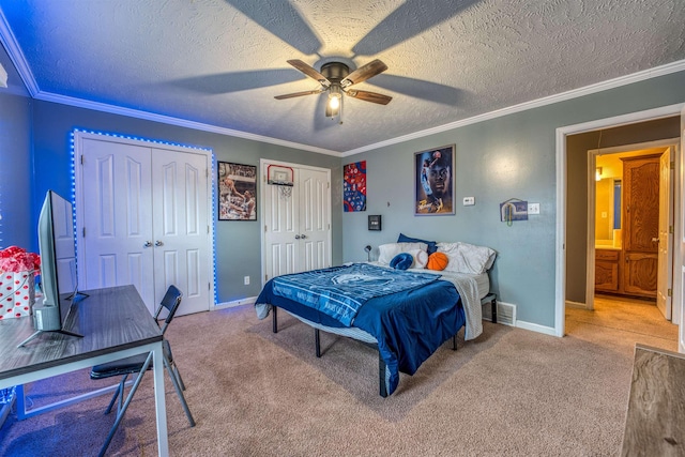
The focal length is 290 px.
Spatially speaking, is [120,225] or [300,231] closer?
[120,225]

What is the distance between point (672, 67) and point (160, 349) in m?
4.20

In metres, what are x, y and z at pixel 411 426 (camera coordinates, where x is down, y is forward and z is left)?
(1.20, 1.73, -0.42)

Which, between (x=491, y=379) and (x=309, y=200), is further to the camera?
(x=309, y=200)

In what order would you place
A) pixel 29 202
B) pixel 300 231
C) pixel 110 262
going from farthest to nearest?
1. pixel 300 231
2. pixel 110 262
3. pixel 29 202

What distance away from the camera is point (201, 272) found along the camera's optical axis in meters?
3.92

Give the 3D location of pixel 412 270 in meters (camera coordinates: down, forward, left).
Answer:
(0.53, 3.66, -0.89)

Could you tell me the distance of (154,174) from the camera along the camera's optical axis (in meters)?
3.57

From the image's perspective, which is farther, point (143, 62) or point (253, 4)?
point (143, 62)

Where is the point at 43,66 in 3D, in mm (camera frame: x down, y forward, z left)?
(-1350, 2396, 2498)

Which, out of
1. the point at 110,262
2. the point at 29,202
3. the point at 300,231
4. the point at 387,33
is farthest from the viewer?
the point at 300,231

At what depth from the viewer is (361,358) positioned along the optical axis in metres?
2.61

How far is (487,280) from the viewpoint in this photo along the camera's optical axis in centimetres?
345

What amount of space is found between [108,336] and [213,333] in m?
2.10

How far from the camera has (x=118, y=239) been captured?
3.34 m

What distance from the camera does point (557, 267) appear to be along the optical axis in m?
3.06

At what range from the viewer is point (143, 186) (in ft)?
11.5

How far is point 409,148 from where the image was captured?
4.42 m

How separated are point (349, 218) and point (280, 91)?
292 centimetres

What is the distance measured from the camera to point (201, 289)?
3928 mm

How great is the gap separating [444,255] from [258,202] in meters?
2.80

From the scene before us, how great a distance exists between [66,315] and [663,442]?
229cm

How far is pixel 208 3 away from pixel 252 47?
444 mm
